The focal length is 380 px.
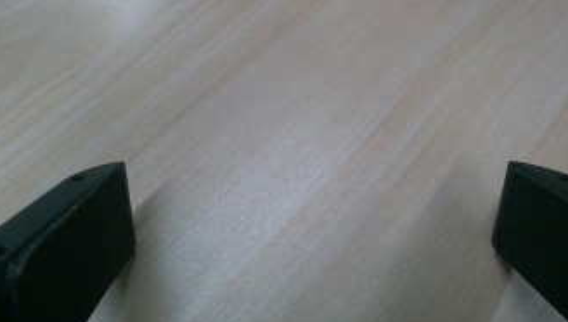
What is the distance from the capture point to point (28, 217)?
6.7cm

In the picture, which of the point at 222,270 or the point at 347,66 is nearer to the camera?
the point at 222,270

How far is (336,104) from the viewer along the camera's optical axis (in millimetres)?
139

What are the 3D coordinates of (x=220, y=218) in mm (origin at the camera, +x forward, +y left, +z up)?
(119, 20, -18)

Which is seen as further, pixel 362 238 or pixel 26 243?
pixel 362 238

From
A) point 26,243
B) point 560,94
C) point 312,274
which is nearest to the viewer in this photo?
point 26,243

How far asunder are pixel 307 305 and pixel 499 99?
103 millimetres

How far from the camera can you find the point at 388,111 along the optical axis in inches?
5.44

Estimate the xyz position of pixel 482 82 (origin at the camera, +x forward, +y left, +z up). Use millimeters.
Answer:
(145, -76, 30)

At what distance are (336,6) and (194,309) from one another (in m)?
0.132

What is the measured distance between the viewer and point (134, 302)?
91 millimetres

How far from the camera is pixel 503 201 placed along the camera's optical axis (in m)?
0.089

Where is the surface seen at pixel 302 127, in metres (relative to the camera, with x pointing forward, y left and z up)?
(0.134, -0.006, 0.012)

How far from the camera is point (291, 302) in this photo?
10.9 cm

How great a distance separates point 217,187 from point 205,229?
0.046 feet

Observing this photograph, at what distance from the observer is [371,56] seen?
0.150 m

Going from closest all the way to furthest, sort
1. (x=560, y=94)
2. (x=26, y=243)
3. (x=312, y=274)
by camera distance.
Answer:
(x=26, y=243) → (x=312, y=274) → (x=560, y=94)

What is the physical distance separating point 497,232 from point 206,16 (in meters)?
0.134

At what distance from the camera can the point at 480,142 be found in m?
0.133

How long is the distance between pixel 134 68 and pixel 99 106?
0.020 metres

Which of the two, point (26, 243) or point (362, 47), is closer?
point (26, 243)

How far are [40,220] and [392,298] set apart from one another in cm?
9.1

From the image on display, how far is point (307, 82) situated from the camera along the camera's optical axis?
0.143 meters
